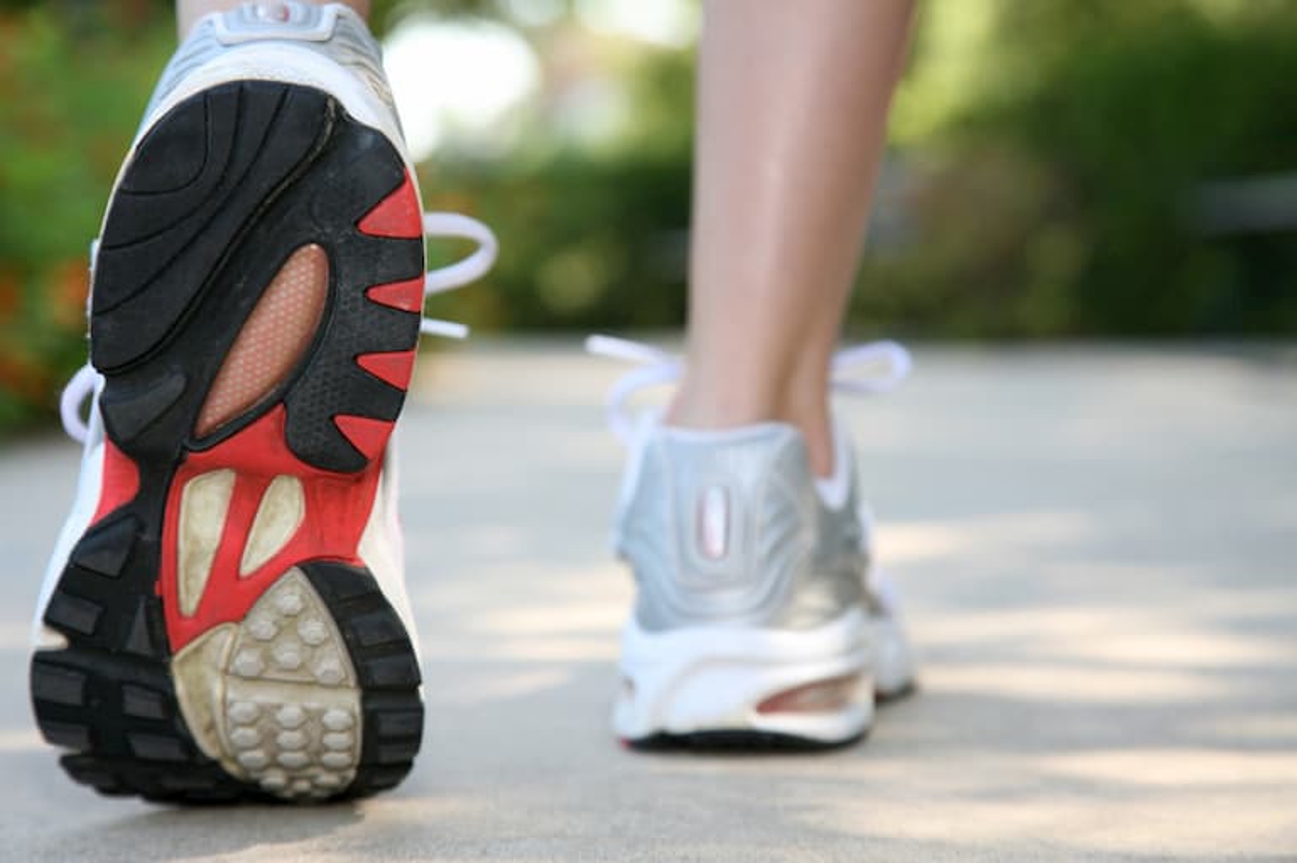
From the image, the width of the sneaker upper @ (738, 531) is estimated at 7.9 cm.
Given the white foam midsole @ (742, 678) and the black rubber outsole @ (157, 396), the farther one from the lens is the white foam midsole.
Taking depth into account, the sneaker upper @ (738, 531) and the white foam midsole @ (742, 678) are 4.6 cm apart.
